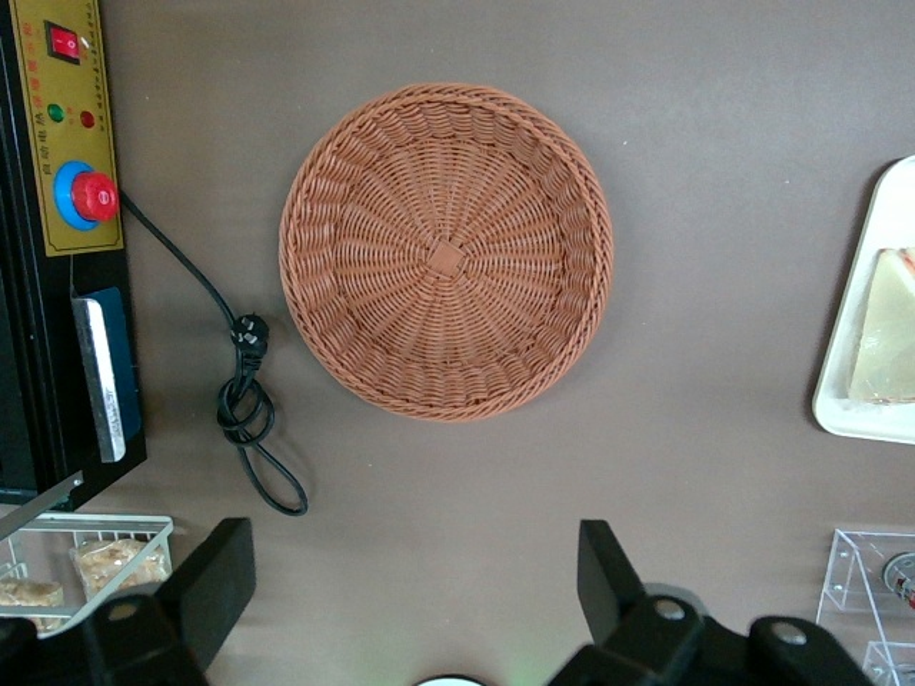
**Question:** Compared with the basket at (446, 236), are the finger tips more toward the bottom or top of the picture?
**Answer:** bottom

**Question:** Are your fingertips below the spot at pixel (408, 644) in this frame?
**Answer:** no

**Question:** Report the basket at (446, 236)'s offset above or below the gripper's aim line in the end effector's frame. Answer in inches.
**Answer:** up by 3.9 inches

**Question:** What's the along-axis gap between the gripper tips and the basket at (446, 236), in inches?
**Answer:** 14.8 inches

